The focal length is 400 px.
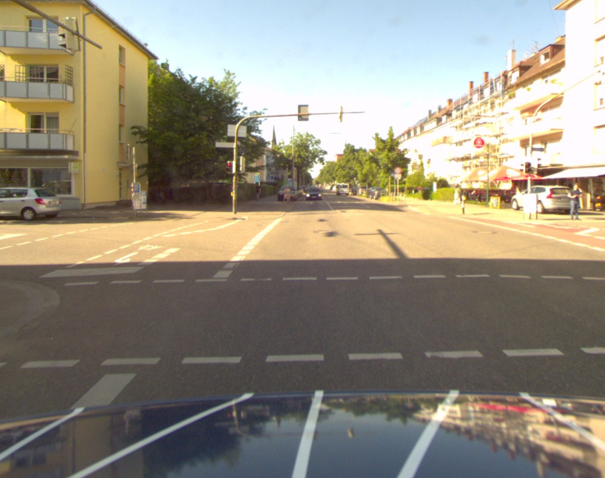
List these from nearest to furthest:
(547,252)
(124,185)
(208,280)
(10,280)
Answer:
(208,280), (10,280), (547,252), (124,185)

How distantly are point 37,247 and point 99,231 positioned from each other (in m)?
3.59

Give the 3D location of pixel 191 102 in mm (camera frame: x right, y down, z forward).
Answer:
(-8178, -10130, 28887)

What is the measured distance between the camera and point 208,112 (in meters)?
27.3

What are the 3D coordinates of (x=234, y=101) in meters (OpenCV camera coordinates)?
(-4.97, -10.12, 28.58)

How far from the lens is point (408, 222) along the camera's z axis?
57.8 feet

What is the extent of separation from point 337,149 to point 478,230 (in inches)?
2170

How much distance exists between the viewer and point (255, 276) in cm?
739

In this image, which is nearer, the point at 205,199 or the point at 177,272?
the point at 177,272

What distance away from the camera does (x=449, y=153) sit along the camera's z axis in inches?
2101

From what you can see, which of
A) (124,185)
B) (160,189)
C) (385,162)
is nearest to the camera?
(124,185)

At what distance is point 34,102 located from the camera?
22804 millimetres

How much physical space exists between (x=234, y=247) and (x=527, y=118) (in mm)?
33222

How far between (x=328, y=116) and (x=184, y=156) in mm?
11875

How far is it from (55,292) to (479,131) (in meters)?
44.4

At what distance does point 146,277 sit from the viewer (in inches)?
298

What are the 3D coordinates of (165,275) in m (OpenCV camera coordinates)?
(-2.53, 0.65, 7.69)

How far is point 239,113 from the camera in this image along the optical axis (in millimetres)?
30826

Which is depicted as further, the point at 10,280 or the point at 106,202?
the point at 106,202

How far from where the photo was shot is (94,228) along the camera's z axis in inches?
619

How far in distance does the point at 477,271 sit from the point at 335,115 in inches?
627

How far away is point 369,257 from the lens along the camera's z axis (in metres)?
9.14

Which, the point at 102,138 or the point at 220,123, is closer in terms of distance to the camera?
the point at 102,138
